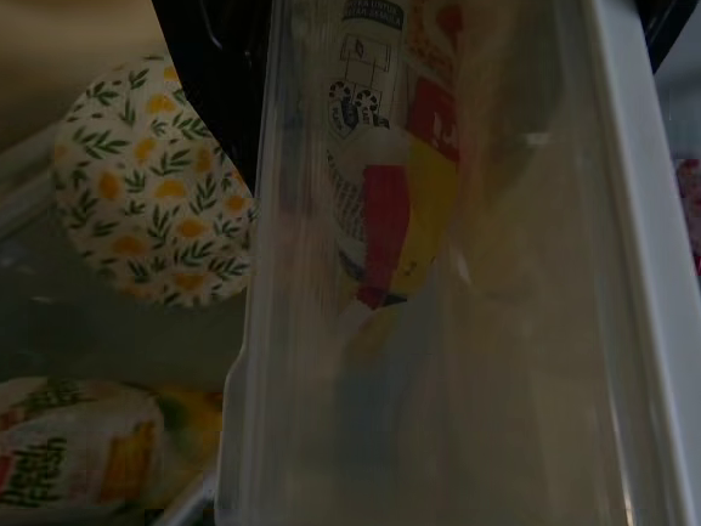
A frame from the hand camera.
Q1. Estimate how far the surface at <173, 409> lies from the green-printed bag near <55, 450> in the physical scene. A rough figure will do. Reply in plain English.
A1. That's roughly 0.05m.

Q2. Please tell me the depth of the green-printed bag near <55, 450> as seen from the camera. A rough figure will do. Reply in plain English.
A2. Its depth is about 0.17m.

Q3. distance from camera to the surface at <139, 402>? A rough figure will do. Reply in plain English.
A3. I'd estimate 0.20m.

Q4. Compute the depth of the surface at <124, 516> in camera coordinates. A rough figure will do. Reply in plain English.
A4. That's 0.19m.

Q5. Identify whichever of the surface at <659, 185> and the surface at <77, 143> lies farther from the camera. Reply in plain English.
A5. The surface at <77, 143> is more distant.

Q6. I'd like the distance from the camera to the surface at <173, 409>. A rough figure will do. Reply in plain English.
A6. Roughly 0.21m from the viewpoint.

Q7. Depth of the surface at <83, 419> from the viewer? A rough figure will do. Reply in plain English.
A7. 0.18m or so.

